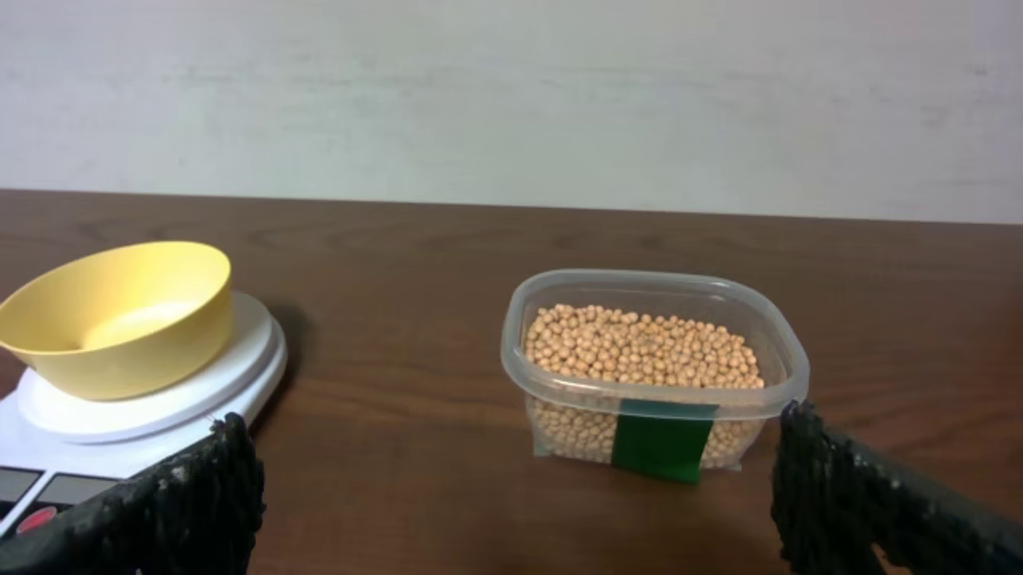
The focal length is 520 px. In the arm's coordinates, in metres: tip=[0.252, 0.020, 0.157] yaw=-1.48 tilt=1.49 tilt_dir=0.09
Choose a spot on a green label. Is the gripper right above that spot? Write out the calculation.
Green label: pixel (659, 441)
Where the gripper would land: below the picture
Gap right in the picture: about 0.077 m
Gap up in the picture: about 0.131 m
Picture right, in the arm's axes = (cos(yaw), sin(yaw)) = (cos(-1.48), sin(-1.48)) = (0.091, -0.996)
Picture up, in the arm's axes = (-sin(yaw), cos(yaw)) = (0.996, 0.091)
Move = gap right * picture right + gap up * picture up = 0.077 * (0.091, -0.996) + 0.131 * (0.996, 0.091) = (0.137, -0.065) m
Target = tip + move = (0.252, 0.020) + (0.137, -0.065) = (0.389, -0.045) m
Length of the move = sqrt(0.137^2 + (-0.065)^2) = 0.152 m
Lined up (within 0.02 m)? 0.152 >= 0.02, so no
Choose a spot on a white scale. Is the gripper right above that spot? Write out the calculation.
White scale: pixel (80, 444)
Where the gripper would land: below the picture
Gap right in the picture: about -0.238 m
Gap up in the picture: about 0.139 m
Picture right, in the arm's axes = (cos(yaw), sin(yaw)) = (cos(-1.48), sin(-1.48)) = (0.091, -0.996)
Picture up, in the arm's axes = (-sin(yaw), cos(yaw)) = (0.996, 0.091)
Move = gap right * picture right + gap up * picture up = -0.238 * (0.091, -0.996) + 0.139 * (0.996, 0.091) = (0.117, 0.250) m
Target = tip + move = (0.252, 0.020) + (0.117, 0.250) = (0.369, 0.270) m
Length of the move = sqrt(0.117^2 + 0.250^2) = 0.276 m
Lined up (within 0.02 m)? 0.276 >= 0.02, so no
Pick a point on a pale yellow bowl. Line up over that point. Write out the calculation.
Pale yellow bowl: pixel (119, 320)
Where the gripper would land: below the picture
Gap right in the picture: about -0.257 m
Gap up in the picture: about 0.217 m
Picture right, in the arm's axes = (cos(yaw), sin(yaw)) = (cos(-1.48), sin(-1.48)) = (0.091, -0.996)
Picture up, in the arm's axes = (-sin(yaw), cos(yaw)) = (0.996, 0.091)
Move = gap right * picture right + gap up * picture up = -0.257 * (0.091, -0.996) + 0.217 * (0.996, 0.091) = (0.193, 0.276) m
Target = tip + move = (0.252, 0.020) + (0.193, 0.276) = (0.445, 0.296) m
Length of the move = sqrt(0.193^2 + 0.276^2) = 0.337 m
Lined up to begin with (within 0.02 m)? 0.337 >= 0.02, so no
